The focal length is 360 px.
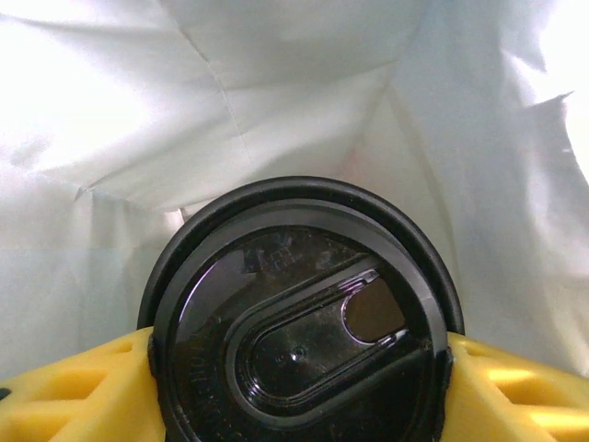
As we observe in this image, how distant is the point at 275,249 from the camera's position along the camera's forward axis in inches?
3.47

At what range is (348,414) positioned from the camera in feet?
0.27

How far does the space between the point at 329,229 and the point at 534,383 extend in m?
0.05

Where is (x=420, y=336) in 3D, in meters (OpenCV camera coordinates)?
(0.029, 0.027, 0.083)

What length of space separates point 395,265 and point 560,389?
0.121 feet

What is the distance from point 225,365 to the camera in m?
0.08

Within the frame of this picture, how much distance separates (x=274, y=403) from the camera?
0.274 feet

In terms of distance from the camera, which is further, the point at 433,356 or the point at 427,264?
the point at 427,264

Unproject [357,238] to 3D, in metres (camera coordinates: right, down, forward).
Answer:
(0.015, 0.004, 0.085)

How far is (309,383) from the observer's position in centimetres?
8.3

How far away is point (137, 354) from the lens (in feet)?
0.25

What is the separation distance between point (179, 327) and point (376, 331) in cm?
4.7

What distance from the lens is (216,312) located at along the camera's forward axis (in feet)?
0.28

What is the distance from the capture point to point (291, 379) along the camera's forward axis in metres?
0.08

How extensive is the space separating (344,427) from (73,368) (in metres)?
0.06

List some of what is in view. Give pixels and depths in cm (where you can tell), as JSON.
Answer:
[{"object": "bag", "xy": [276, 101]}, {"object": "round black lid", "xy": [207, 276], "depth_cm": 8.8}, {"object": "takeout coffee", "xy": [299, 308], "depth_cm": 8.5}]
